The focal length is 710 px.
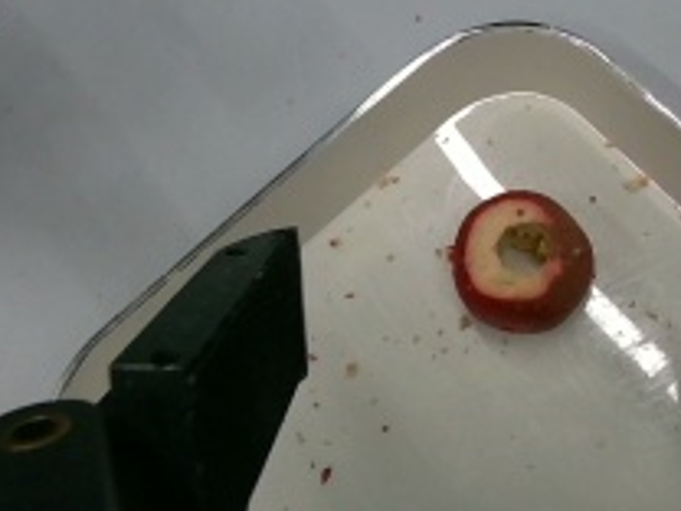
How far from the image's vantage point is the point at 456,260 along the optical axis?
0.472 ft

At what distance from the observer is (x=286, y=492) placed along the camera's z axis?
0.160m

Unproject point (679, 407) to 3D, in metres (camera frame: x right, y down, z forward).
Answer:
(0.069, 0.031, 0.136)

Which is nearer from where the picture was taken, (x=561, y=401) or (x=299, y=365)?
(x=299, y=365)

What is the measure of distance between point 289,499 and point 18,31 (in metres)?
0.161

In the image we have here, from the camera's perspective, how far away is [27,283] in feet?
0.659

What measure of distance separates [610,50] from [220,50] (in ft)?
0.344

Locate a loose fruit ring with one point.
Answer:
[525, 260]

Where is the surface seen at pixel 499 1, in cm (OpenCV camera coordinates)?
(4.1, -6.6, 17.8)

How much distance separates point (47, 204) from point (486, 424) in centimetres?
13.1

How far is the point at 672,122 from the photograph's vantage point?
0.136m

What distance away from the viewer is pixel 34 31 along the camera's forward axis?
8.88 inches

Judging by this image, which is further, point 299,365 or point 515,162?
point 515,162

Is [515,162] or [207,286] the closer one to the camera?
[207,286]

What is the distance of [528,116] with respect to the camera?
164mm

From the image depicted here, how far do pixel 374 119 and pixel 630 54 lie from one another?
0.065 meters

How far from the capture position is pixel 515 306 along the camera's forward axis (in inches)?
5.36

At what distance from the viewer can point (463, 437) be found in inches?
5.89
